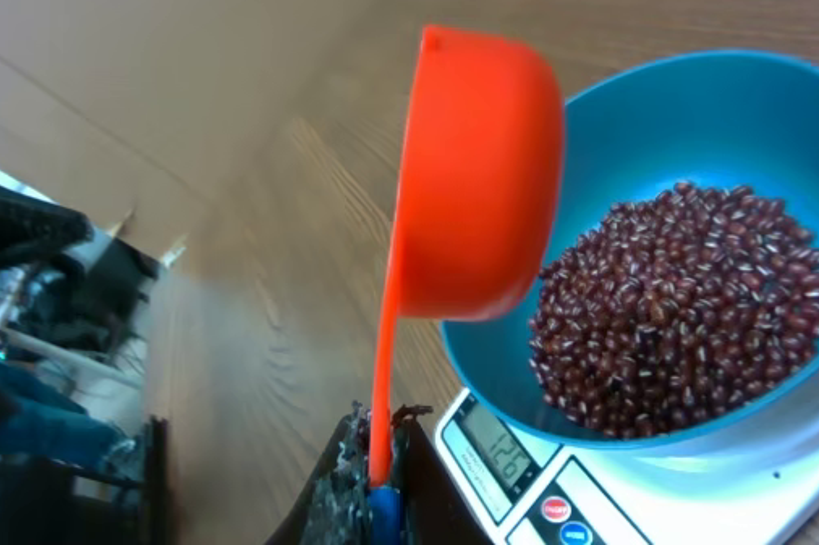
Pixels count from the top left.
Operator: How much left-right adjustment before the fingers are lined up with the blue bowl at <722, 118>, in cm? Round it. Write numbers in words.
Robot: right fourteen centimetres
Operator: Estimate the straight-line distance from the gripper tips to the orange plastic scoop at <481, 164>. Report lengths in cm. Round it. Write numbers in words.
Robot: five centimetres
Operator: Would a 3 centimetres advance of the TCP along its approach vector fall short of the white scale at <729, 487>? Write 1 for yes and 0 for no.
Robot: 1
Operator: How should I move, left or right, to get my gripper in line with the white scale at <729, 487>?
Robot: right
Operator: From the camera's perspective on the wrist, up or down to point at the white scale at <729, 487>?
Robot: down
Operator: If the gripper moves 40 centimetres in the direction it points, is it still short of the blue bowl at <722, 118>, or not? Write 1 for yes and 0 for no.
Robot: 0
